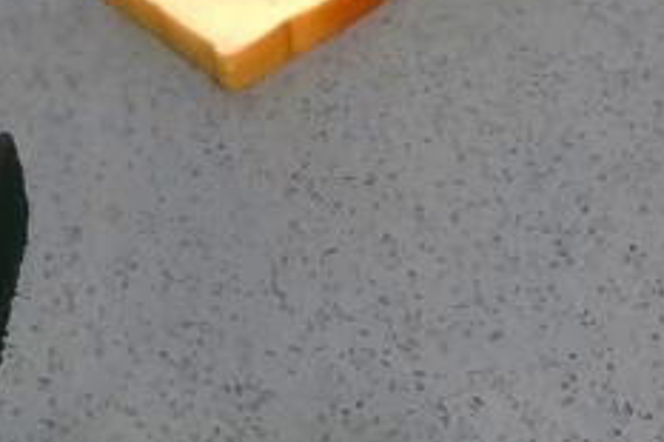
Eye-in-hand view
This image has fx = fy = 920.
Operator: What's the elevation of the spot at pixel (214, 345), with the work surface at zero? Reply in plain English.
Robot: Its height is 0.0 inches.
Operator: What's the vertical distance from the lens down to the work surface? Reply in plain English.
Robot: The camera is at 10.2 inches.
